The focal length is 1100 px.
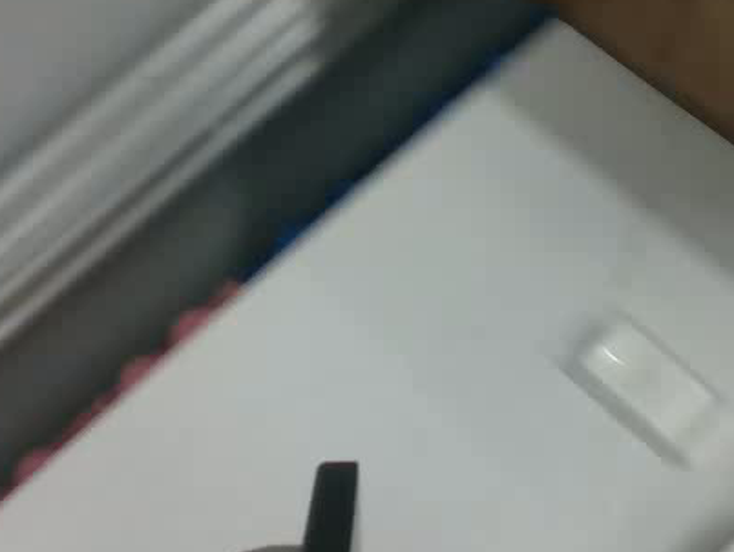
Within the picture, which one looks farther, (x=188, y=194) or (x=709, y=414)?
(x=188, y=194)

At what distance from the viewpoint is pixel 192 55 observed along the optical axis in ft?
1.988

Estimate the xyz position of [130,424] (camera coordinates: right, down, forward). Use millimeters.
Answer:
(-122, 77, 578)

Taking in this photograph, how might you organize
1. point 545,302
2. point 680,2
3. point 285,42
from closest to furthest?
point 680,2 < point 545,302 < point 285,42

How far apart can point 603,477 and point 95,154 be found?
312 millimetres

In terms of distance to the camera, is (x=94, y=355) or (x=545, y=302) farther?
(x=94, y=355)

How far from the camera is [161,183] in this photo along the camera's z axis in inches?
24.54

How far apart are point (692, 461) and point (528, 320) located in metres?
0.104

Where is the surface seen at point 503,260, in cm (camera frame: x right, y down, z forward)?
(7.0, -0.8, 56.6)

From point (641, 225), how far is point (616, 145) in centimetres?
4.7

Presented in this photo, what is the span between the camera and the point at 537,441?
531mm

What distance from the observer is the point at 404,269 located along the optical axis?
57.6cm

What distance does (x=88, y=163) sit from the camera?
0.596 m

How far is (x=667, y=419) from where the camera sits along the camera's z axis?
52.0 centimetres

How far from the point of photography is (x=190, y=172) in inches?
24.66

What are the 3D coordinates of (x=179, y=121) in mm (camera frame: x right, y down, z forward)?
(-102, -84, 611)

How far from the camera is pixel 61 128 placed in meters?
0.594

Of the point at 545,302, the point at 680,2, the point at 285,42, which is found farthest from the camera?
the point at 285,42

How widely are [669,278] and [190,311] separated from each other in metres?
0.311

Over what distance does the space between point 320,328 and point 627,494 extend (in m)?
0.175

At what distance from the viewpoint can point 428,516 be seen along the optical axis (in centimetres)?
53.0

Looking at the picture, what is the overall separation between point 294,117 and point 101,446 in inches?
8.93

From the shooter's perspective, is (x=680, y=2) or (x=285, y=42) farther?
(x=285, y=42)
